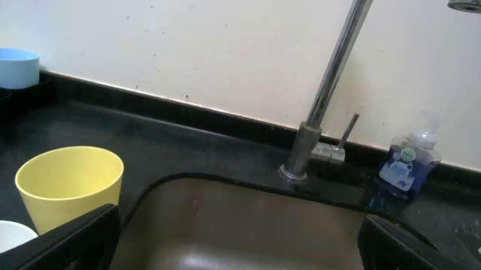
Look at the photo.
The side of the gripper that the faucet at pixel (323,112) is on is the right.
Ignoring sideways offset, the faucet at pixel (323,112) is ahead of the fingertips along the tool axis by 29.5 centimeters.
